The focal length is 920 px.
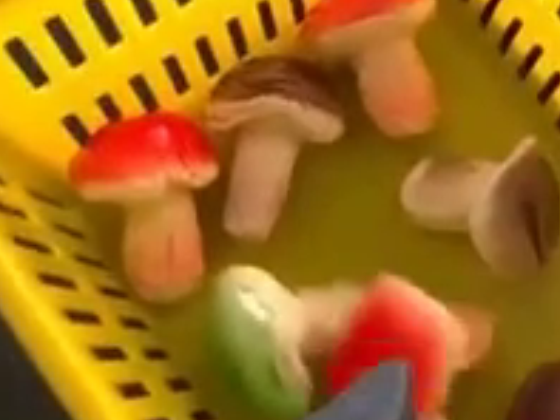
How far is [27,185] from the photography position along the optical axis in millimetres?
173

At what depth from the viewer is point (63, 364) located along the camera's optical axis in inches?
5.34

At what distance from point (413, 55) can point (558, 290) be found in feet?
0.190

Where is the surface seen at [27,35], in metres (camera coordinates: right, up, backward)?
(-0.038, 0.027, -0.158)

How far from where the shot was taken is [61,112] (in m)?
0.174

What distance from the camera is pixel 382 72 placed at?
186mm

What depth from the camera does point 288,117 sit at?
0.592 ft

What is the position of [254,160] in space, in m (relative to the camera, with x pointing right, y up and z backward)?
(-0.004, 0.009, -0.183)

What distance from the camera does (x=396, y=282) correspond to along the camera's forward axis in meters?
0.173

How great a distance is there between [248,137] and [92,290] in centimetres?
4.1

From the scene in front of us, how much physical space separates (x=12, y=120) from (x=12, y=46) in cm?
3.3

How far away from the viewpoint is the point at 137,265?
182 mm

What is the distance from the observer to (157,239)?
18.1 centimetres

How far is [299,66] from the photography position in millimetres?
184

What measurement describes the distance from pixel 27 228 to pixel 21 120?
2.2cm

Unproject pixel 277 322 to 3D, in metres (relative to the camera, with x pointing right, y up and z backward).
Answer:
(0.000, -0.020, -0.171)
